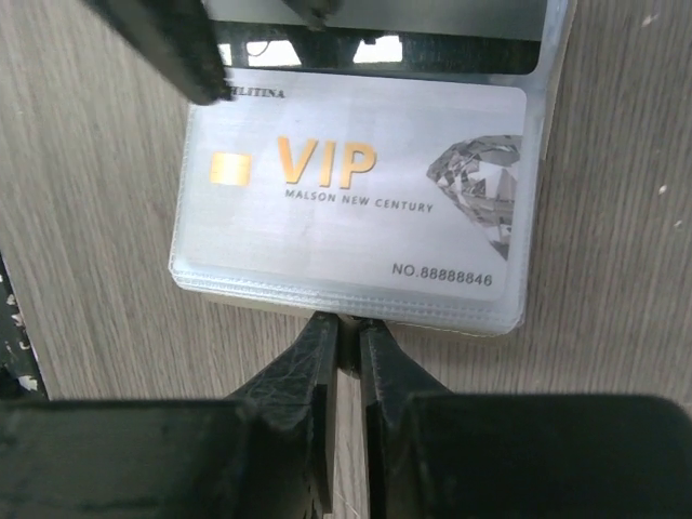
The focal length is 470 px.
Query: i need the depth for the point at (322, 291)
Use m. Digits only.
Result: 0.123
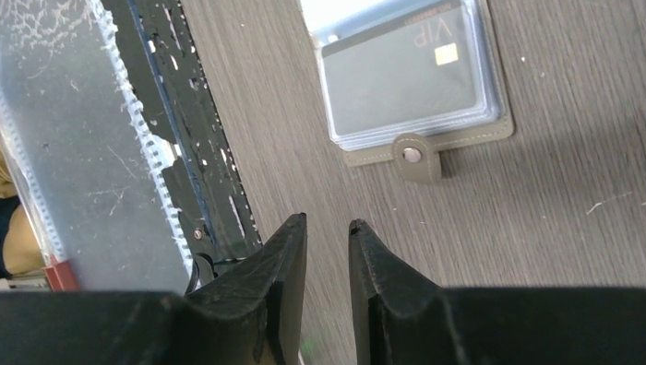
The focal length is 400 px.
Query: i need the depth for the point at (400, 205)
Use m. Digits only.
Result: 0.246
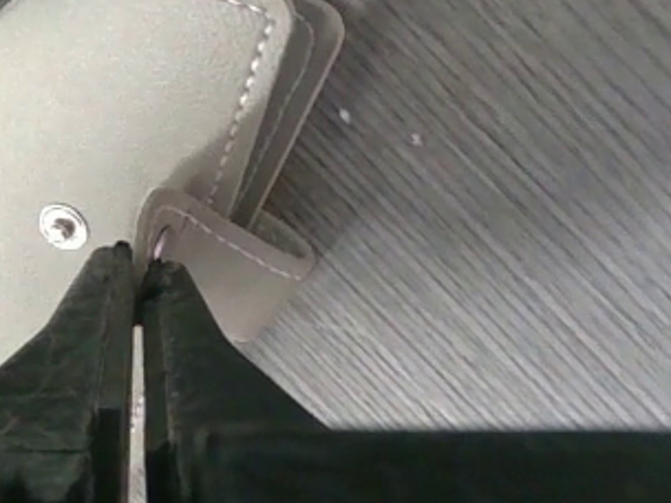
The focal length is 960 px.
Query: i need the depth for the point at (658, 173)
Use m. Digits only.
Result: 0.148
